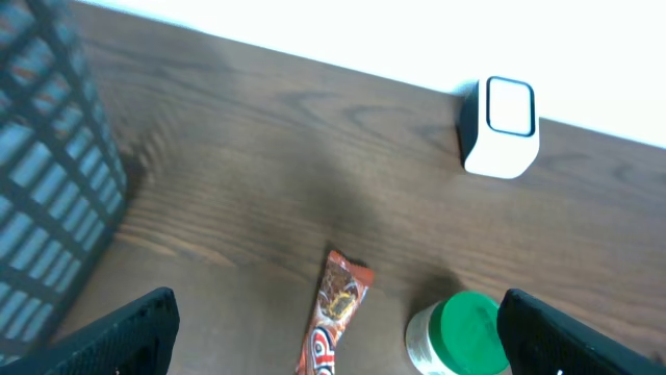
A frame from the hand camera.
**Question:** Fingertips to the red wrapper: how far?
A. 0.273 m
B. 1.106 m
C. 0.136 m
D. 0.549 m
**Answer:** A. 0.273 m

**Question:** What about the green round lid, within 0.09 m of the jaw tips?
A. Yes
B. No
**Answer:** B. No

